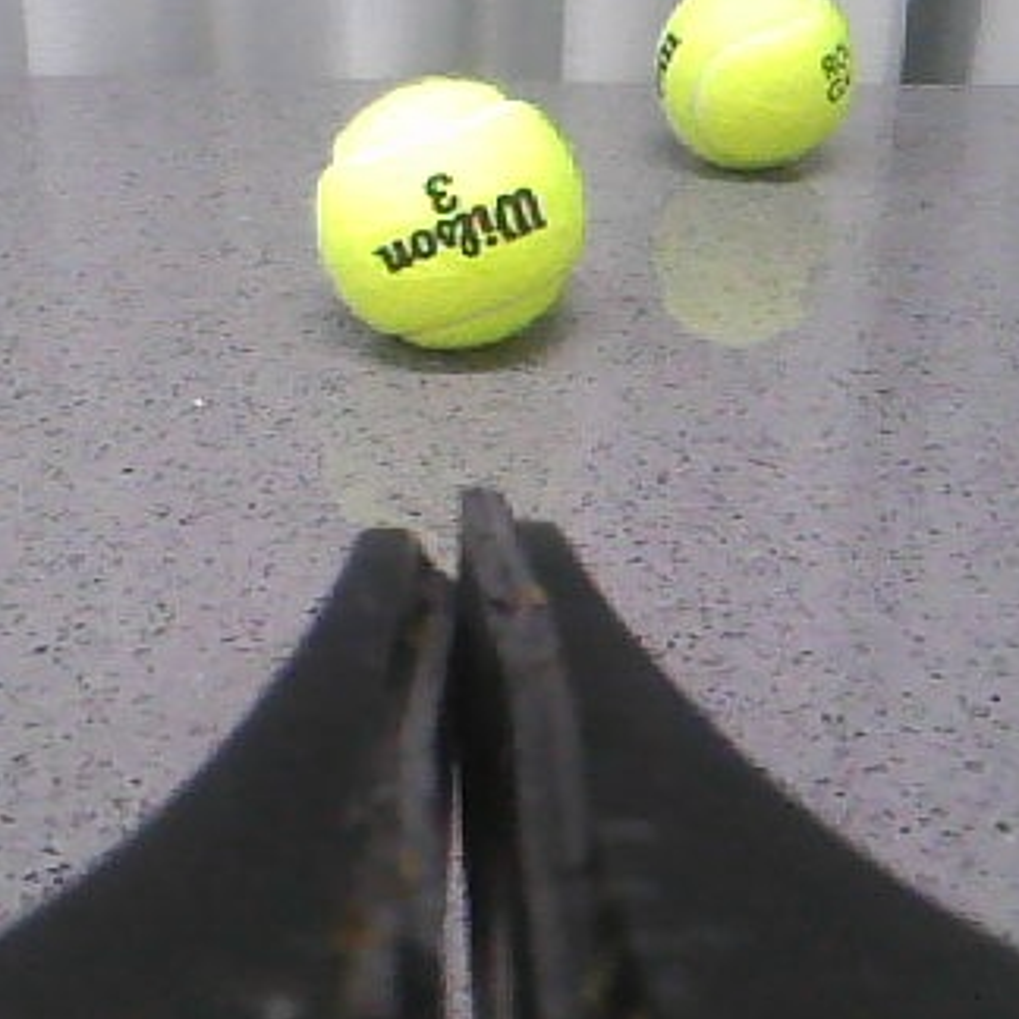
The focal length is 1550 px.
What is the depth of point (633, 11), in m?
0.615
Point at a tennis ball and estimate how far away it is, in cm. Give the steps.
Location: (451, 202)
Edges: (449, 80), (449, 347)
Size in pixels = 347 - 80 = 267 px
True size ≈ 6.4 cm
Distance = focal length · true size / size in pixels = 1550 · 6.4 / 267 = 37.2 cm
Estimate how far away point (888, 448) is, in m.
0.340
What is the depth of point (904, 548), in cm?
30.1
